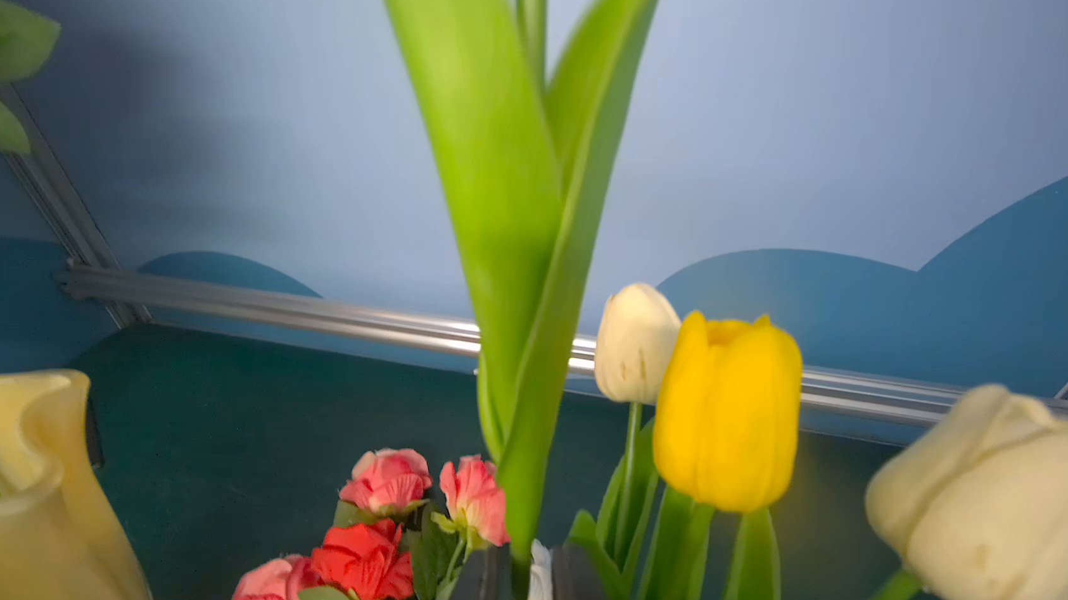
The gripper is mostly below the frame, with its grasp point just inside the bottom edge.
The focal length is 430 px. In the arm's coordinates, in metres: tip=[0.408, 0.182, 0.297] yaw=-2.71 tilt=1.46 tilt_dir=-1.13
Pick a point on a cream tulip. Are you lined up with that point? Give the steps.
Cream tulip: at (999, 504)
Where the gripper would land if lowered vertically: (518, 578)
Error right in the picture ≈ 0.100 m
Error up in the picture ≈ 0.005 m
Picture right, in the arm's axes = (cos(yaw), sin(yaw)) = (cos(-2.71), sin(-2.71)) = (-0.908, -0.418)
Picture up, in the arm's axes = (-sin(yaw), cos(yaw)) = (0.418, -0.908)
Move = error right × picture right + error up × picture up = 0.100 × (-0.908, -0.418) + 0.005 × (0.418, -0.908) = (-0.089, -0.046) m
Target = tip + move = (0.408, 0.182) + (-0.089, -0.046) = (0.319, 0.136) m
Length of the move = √((-0.089)² + (-0.046)²) = 0.100 m
Lined up (within 0.02 m)? 0.100 ≥ 0.02, so no
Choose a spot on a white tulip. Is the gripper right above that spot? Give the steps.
White tulip: at (635, 344)
Where the gripper would land if lowered vertically: (518, 578)
Error right in the picture ≈ 0.046 m
Error up in the picture ≈ 0.087 m
Picture right, in the arm's axes = (cos(yaw), sin(yaw)) = (cos(-2.71), sin(-2.71)) = (-0.908, -0.418)
Picture up, in the arm's axes = (-sin(yaw), cos(yaw)) = (0.418, -0.908)
Move = error right × picture right + error up × picture up = 0.046 × (-0.908, -0.418) + 0.087 × (0.418, -0.908) = (-0.005, -0.098) m
Target = tip + move = (0.408, 0.182) + (-0.005, -0.098) = (0.403, 0.084) m
Length of the move = √((-0.005)² + (-0.098)²) = 0.098 m
Lined up (within 0.02 m)? 0.098 ≥ 0.02, so no
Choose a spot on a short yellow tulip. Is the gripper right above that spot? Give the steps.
Short yellow tulip: at (727, 411)
Where the gripper would land if lowered vertically: (518, 578)
Error right in the picture ≈ 0.049 m
Error up in the picture ≈ 0.022 m
Picture right, in the arm's axes = (cos(yaw), sin(yaw)) = (cos(-2.71), sin(-2.71)) = (-0.908, -0.418)
Picture up, in the arm's axes = (-sin(yaw), cos(yaw)) = (0.418, -0.908)
Move = error right × picture right + error up × picture up = 0.049 × (-0.908, -0.418) + 0.022 × (0.418, -0.908) = (-0.035, -0.040) m
Target = tip + move = (0.408, 0.182) + (-0.035, -0.040) = (0.373, 0.142) m
Length of the move = √((-0.035)² + (-0.040)²) = 0.053 m
Lined up (within 0.02 m)? 0.053 ≥ 0.02, so no
